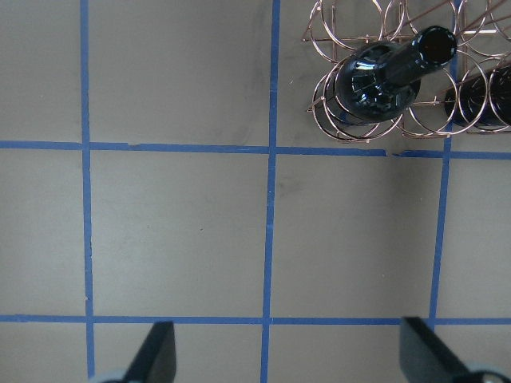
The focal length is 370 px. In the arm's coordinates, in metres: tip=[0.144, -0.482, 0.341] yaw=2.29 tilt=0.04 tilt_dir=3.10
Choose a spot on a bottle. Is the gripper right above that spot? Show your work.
Bottle: pixel (371, 89)
Spot straight below the gripper: (259, 218)
Error right in the image ≈ 0.092 m
Error up in the image ≈ 0.134 m
Image right, in the arm's axes = (cos(yaw), sin(yaw)) = (cos(2.29), sin(2.29)) = (-0.659, 0.752)
Image up, in the arm's axes = (-sin(yaw), cos(yaw)) = (-0.752, -0.659)
Move = error right · image right + error up · image up = 0.092 · (-0.659, 0.752) + 0.134 · (-0.752, -0.659) = (-0.161, -0.019) m
Target = tip + move = (0.144, -0.482) + (-0.161, -0.019) = (-0.017, -0.501) m
Distance to move = √((-0.161)² + (-0.019)²) = 0.162 m
Lined up (within 0.02 m)? 0.162 ≥ 0.02, so no
